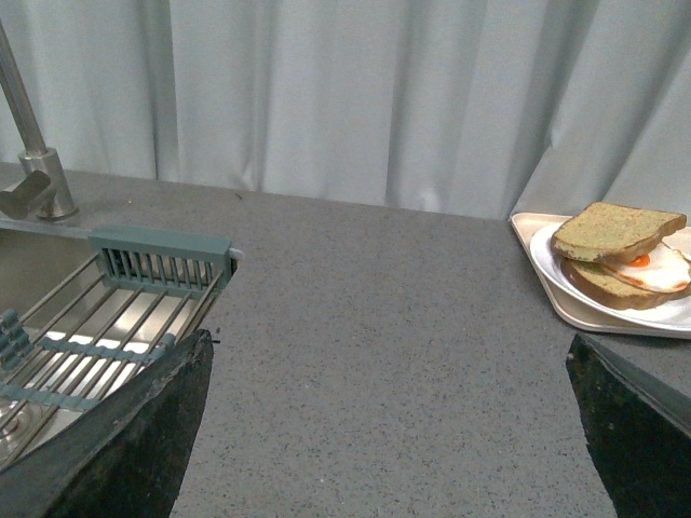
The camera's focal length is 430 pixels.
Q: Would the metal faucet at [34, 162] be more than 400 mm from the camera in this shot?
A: Yes
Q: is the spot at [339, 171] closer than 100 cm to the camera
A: Yes
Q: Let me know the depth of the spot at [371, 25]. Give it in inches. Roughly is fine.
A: Its depth is about 22 in.
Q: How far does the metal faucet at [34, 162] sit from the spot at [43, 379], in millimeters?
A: 317 mm or so.
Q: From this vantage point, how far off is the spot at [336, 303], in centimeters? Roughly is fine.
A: 49 cm.
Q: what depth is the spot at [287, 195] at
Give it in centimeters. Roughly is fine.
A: It's roughly 72 cm from the lens.
